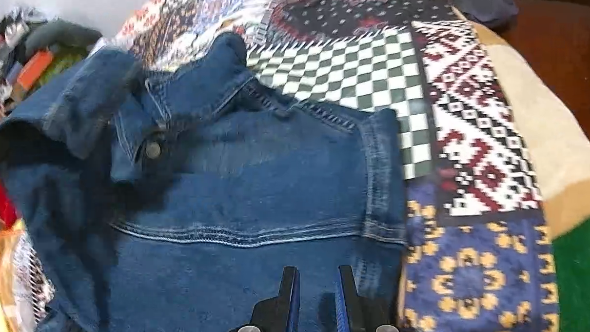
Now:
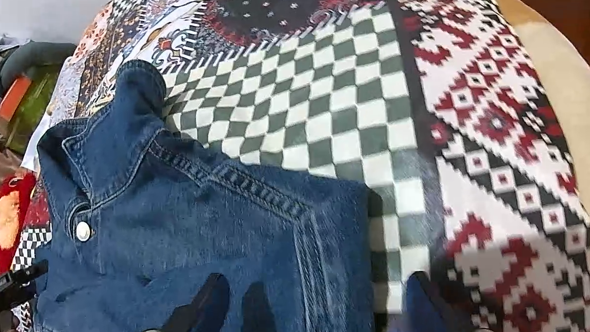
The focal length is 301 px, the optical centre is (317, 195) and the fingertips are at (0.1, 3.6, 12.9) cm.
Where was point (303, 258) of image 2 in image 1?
[360, 148]
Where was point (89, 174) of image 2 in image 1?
[170, 107]
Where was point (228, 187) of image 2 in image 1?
[308, 111]
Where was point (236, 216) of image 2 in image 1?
[310, 129]
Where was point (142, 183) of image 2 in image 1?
[227, 113]
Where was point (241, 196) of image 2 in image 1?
[315, 118]
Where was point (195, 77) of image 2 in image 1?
[266, 56]
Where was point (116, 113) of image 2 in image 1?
[209, 65]
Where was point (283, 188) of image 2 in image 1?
[343, 114]
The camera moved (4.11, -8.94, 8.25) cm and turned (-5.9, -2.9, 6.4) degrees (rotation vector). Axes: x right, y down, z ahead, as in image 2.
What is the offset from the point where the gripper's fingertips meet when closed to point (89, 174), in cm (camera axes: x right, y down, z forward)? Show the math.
Same point in image 1: (170, 107)
Lens distortion: too large to triangulate
Depth by eye ≈ 20.5 cm
Right of the camera ≈ -19.8 cm
Down from the camera ≈ -1.9 cm
Offset = (right, down, depth) − fingertips = (-19.8, -1.9, 20.5) − (0.1, 3.6, 12.9) = (-19.9, -5.5, 7.6) cm
Between the fingers? no
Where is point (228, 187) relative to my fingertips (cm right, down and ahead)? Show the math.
Same point in image 1: (308, 111)
Lens distortion: small
With the camera's turn undone = (308, 111) rotated by (5.9, 2.9, -6.4) degrees = (312, 77)
Disparity in y = 77 − 187 = -110 px
Pixels from centre = 77 − 195 = -118 px
Depth = (focal length × move down − pixels from centre × move ahead) ÷ disparity = (301 × (-8.94) − (-118) × 8.25) ÷ (-110) = (-2690.94 − (-973.5)) ÷ (-110) = -1717.44 ÷ (-110) = 15.6 cm
Right of the camera ≈ -4.8 cm
Down from the camera ≈ -0.4 cm
Offset = (right, down, depth) − fingertips = (-4.8, -0.4, 15.6) − (0.1, 3.6, 12.9) = (-4.9, -4.0, 2.7) cm
Between the fingers? no
